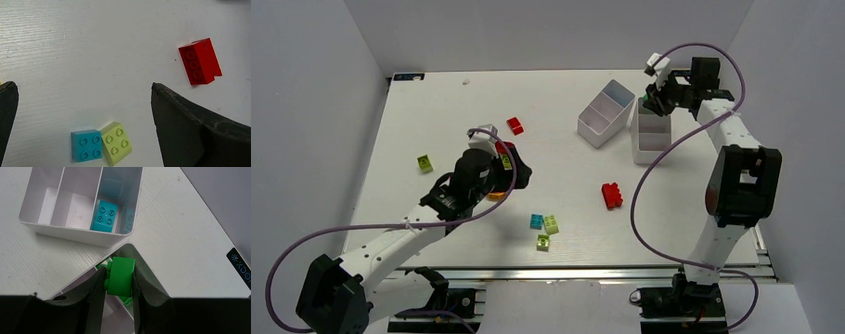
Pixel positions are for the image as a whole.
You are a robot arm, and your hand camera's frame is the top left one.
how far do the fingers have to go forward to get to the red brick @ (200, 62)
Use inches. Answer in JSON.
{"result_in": 5.7}
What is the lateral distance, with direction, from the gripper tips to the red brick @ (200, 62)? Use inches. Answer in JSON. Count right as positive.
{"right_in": 6.5}
